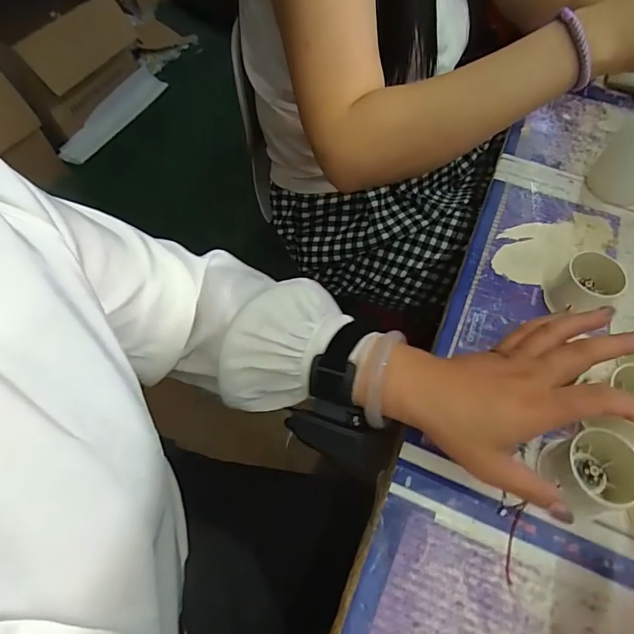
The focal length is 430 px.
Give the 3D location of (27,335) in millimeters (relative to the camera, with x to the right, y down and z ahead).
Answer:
(-133, 7, 215)

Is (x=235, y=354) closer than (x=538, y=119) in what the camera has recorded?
Yes

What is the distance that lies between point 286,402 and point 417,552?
141mm

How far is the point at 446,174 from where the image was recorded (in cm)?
59.7

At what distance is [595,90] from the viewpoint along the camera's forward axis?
544 mm

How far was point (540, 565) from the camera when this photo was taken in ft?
0.988

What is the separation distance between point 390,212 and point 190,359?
13.37 inches

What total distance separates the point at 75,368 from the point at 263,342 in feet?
0.399

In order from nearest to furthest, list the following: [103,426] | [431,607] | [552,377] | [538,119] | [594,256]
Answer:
[103,426] < [552,377] < [431,607] < [594,256] < [538,119]

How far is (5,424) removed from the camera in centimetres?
20.0

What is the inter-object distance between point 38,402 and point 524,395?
0.866ft

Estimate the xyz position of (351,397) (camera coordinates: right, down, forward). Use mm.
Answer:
(27, 55, 306)

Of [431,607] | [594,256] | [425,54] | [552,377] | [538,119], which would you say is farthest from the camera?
[538,119]

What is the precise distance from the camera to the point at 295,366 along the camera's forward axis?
31.9 cm

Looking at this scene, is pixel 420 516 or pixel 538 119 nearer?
pixel 420 516

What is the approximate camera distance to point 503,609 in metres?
0.291

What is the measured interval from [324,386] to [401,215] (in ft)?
1.101

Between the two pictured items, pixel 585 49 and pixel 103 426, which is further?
pixel 585 49

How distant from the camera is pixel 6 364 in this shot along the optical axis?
206 mm

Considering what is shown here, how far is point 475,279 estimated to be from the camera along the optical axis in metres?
0.413

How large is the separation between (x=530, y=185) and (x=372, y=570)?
0.427 m

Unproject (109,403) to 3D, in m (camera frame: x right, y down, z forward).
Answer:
(-0.106, 0.044, 0.242)

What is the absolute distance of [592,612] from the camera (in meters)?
0.288
